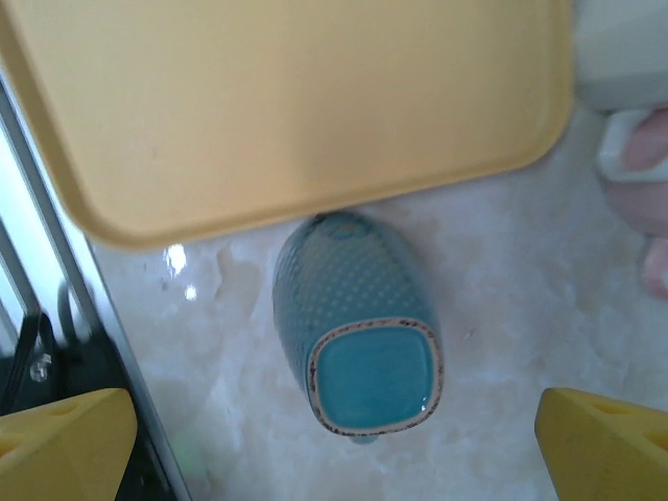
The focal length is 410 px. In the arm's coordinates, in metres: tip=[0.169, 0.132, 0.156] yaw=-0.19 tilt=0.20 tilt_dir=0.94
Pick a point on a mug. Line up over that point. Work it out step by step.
Mug: at (356, 318)
Spot straight below the gripper: (322, 311)
Offset right in the image ≈ 0.011 m
Offset up in the image ≈ 0.000 m
Image right, in the arm's axes = (cos(yaw), sin(yaw)) = (cos(-0.19), sin(-0.19)) = (0.982, -0.189)
Image up, in the arm's axes = (-sin(yaw), cos(yaw)) = (0.189, 0.982)
Move = offset right × image right + offset up × image up = 0.011 × (0.982, -0.189) + 0.000 × (0.189, 0.982) = (0.011, -0.002) m
Goal = tip + move = (0.169, 0.132) + (0.011, -0.002) = (0.180, 0.130) m
Length of the move = √(0.011² + (-0.002)²) = 0.011 m
Lined up before moving (within 0.02 m)? 0.011 < 0.02, so yes
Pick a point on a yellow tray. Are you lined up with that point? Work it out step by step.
Yellow tray: at (195, 119)
Spot straight below the gripper: (322, 311)
Offset right in the image ≈ -0.058 m
Offset up in the image ≈ 0.070 m
Image right, in the arm's axes = (cos(yaw), sin(yaw)) = (cos(-0.19), sin(-0.19)) = (0.982, -0.189)
Image up, in the arm's axes = (-sin(yaw), cos(yaw)) = (0.189, 0.982)
Move = offset right × image right + offset up × image up = -0.058 × (0.982, -0.189) + 0.070 × (0.189, 0.982) = (-0.044, 0.080) m
Goal = tip + move = (0.169, 0.132) + (-0.044, 0.080) = (0.125, 0.212) m
Length of the move = √((-0.044)² + 0.080²) = 0.091 m
Lined up (within 0.02 m)? 0.091 ≥ 0.02, so no
